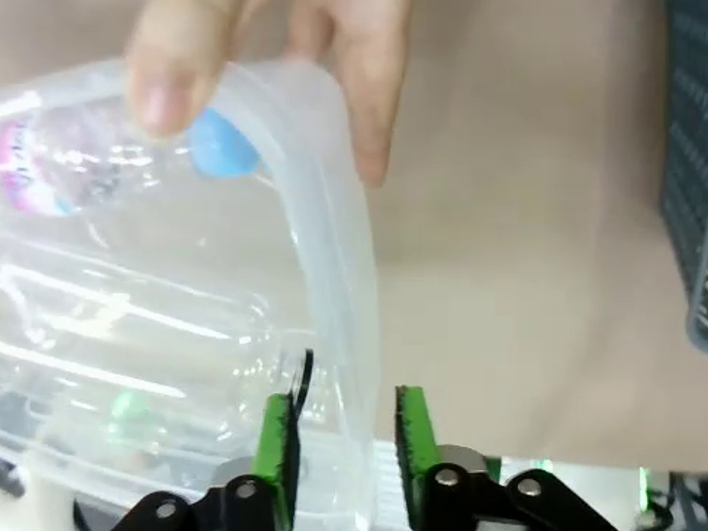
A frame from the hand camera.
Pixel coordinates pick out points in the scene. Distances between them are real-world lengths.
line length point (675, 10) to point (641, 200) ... 14 cm
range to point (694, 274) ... 24 cm
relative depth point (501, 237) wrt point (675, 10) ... 13 cm
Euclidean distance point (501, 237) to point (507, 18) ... 16 cm
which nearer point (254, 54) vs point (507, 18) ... point (507, 18)
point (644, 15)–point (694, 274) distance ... 16 cm
